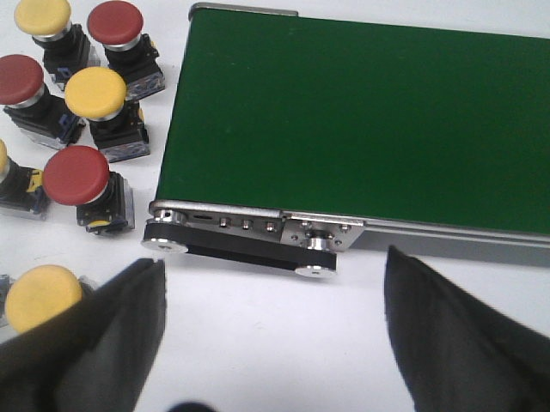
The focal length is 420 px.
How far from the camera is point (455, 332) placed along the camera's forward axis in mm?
85

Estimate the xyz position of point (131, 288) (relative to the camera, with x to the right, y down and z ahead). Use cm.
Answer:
(-3.2, 2.3, 9.4)

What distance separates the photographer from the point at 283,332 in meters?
0.295

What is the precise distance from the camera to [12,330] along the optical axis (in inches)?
11.38

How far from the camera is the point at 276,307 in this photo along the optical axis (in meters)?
0.301

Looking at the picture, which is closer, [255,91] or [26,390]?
[26,390]

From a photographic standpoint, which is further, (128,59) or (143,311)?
(128,59)

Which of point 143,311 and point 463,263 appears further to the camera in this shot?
point 463,263

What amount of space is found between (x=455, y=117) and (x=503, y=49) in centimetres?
7.1

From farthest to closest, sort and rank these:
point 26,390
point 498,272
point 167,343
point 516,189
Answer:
point 498,272, point 167,343, point 516,189, point 26,390

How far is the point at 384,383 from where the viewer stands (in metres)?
0.285

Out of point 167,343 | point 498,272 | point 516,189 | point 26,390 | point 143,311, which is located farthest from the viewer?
point 498,272

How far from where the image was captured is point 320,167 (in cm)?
26.5

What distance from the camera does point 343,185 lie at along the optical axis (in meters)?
0.261

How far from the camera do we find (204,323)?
0.295m

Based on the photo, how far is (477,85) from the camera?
0.956 feet

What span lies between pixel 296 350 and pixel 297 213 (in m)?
0.104

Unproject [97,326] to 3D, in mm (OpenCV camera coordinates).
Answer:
(-33, 26, 79)

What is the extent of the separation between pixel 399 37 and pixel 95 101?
21.3cm

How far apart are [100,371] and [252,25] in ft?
0.890

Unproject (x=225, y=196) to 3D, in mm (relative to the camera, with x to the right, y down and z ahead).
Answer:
(-30, 6, 255)

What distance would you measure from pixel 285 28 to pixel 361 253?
0.174 m

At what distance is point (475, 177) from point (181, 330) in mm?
219
